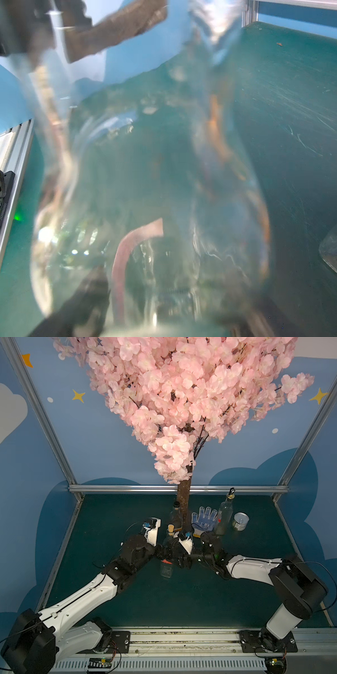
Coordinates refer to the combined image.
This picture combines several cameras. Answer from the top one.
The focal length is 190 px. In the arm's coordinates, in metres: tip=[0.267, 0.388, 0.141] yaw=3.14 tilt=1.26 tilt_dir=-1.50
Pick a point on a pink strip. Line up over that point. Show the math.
Pink strip: pixel (124, 262)
Going straight down, the gripper lands at: (193, 312)
Offset right in the image ≈ -0.079 m
Offset up in the image ≈ 0.049 m
Image right, in the arm's axes = (cos(yaw), sin(yaw)) = (cos(3.14), sin(3.14)) = (-1.000, 0.002)
Image up, in the arm's axes = (-sin(yaw), cos(yaw)) = (-0.002, -1.000)
Move = offset right × image right + offset up × image up = -0.079 × (-1.000, 0.002) + 0.049 × (-0.002, -1.000) = (0.079, -0.049) m
New position = tip + move = (0.267, 0.388) + (0.079, -0.049) = (0.346, 0.339) m
Distance to move = √(0.079² + (-0.049)²) = 0.093 m
Lined up to begin with (within 0.02 m)? 0.093 ≥ 0.02, so no
